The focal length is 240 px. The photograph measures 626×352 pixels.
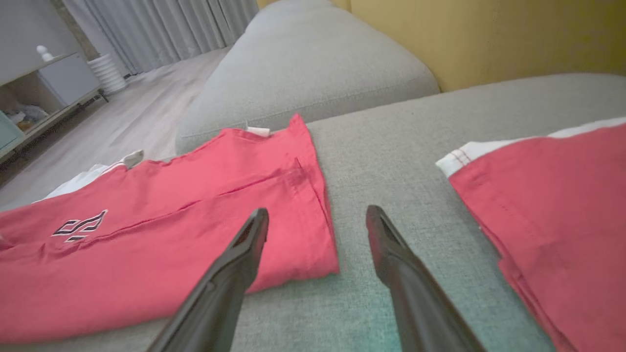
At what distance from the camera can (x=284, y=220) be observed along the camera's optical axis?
16.7cm

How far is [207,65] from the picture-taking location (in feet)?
8.126

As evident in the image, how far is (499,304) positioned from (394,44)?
1.940 ft

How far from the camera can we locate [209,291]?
67mm

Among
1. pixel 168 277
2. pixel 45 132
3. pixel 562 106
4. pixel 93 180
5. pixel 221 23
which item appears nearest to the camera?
pixel 168 277

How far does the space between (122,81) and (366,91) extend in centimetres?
327.8

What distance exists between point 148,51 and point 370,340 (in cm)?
404.7

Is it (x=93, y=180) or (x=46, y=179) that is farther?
(x=46, y=179)

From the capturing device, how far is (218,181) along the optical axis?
23.0 centimetres

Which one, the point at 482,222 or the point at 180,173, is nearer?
the point at 482,222

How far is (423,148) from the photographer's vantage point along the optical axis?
211 mm

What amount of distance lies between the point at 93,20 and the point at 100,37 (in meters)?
0.223

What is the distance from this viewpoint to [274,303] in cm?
13.6

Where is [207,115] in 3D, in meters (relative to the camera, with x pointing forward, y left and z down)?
(0.478, 0.211, -0.159)

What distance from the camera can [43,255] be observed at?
20.1cm

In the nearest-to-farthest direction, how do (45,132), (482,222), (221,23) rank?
(482,222)
(45,132)
(221,23)

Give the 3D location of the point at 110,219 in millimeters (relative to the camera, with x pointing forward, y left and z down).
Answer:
(225, 194, 23)

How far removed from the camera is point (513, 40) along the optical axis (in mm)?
344

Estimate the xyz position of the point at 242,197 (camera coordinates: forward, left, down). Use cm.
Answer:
(19.1, 5.6, 0.2)

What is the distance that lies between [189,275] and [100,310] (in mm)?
58

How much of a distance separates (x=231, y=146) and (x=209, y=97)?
0.345m

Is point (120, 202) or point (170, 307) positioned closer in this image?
point (170, 307)

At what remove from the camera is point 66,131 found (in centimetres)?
195.2
